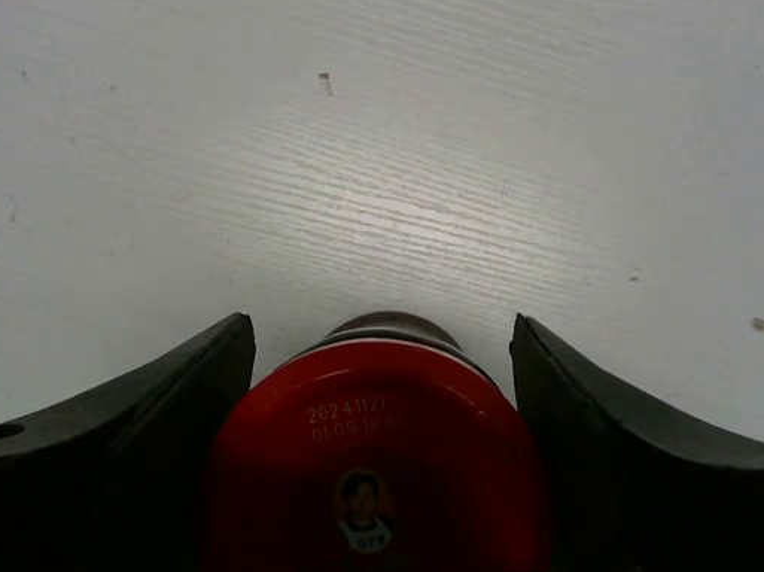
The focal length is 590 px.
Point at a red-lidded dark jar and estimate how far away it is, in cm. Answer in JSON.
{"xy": [376, 486], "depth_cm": 10.2}
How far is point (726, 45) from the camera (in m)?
0.24
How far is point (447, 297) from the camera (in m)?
0.24
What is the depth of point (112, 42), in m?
0.24
